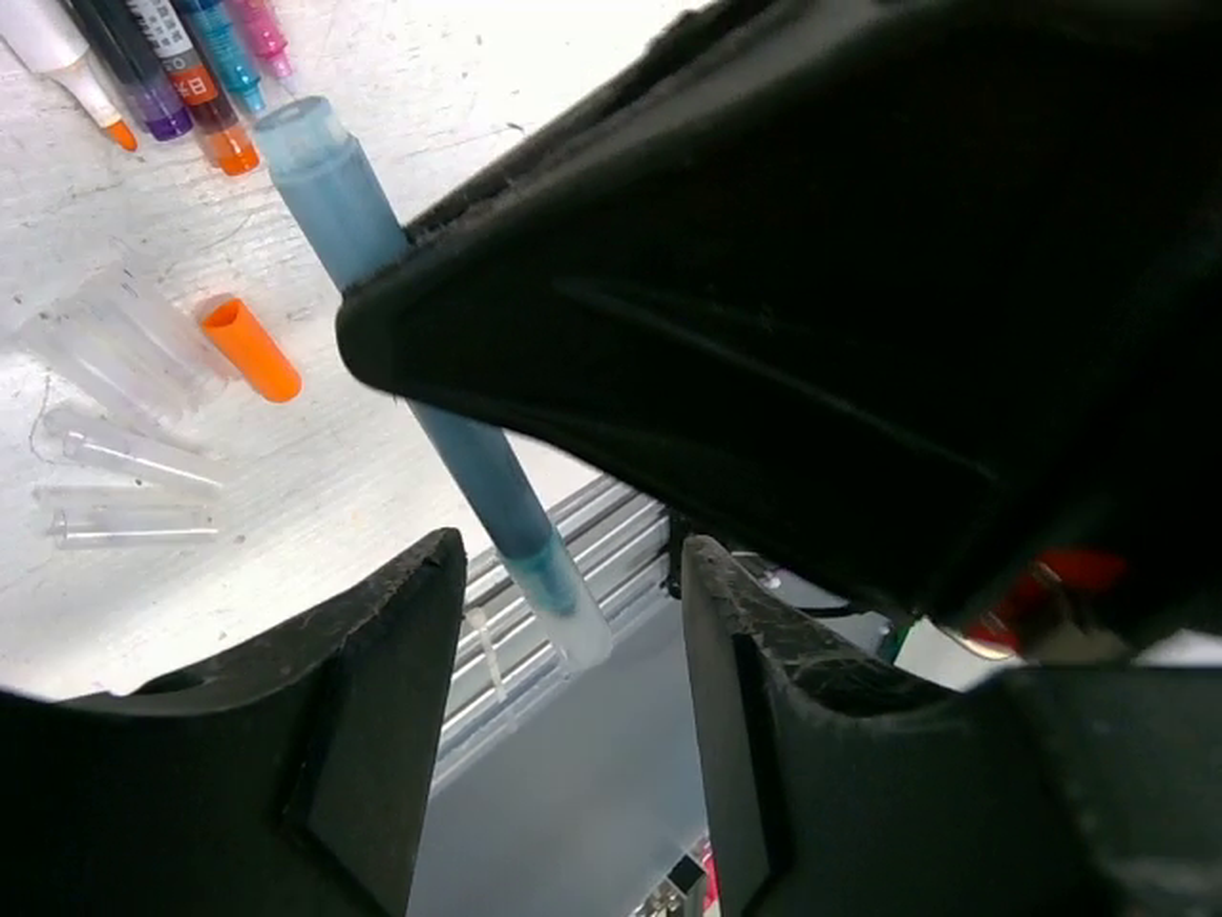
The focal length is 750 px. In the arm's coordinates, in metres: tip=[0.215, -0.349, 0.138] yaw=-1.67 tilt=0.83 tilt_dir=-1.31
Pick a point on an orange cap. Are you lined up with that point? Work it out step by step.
Orange cap: pixel (231, 325)
Spot straight below the gripper: (569, 550)
Gap right in the picture ≈ -0.015 m
Gap up in the picture ≈ 0.016 m
Picture right, in the arm's axes = (cos(yaw), sin(yaw)) = (cos(-1.67), sin(-1.67)) = (-0.099, -0.995)
Picture up, in the arm's axes = (-sin(yaw), cos(yaw)) = (0.995, -0.099)
Move = gap right × picture right + gap up × picture up = -0.015 × (-0.099, -0.995) + 0.016 × (0.995, -0.099) = (0.017, 0.013) m
New position = tip + move = (0.215, -0.349) + (0.017, 0.013) = (0.232, -0.336) m
Distance to move = √(0.017² + 0.013²) = 0.021 m
Lined up (within 0.02 m)? 0.021 ≥ 0.02, so no
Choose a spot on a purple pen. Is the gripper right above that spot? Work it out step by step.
Purple pen: pixel (155, 100)
Spot straight below the gripper: (569, 550)
Gap right in the picture ≈ -0.015 m
Gap up in the picture ≈ 0.071 m
Picture right, in the arm's axes = (cos(yaw), sin(yaw)) = (cos(-1.67), sin(-1.67)) = (-0.099, -0.995)
Picture up, in the arm's axes = (-sin(yaw), cos(yaw)) = (0.995, -0.099)
Move = gap right × picture right + gap up × picture up = -0.015 × (-0.099, -0.995) + 0.071 × (0.995, -0.099) = (0.072, 0.008) m
New position = tip + move = (0.215, -0.349) + (0.072, 0.008) = (0.287, -0.341) m
Distance to move = √(0.072² + 0.008²) = 0.072 m
Lined up (within 0.02 m)? 0.072 ≥ 0.02, so no
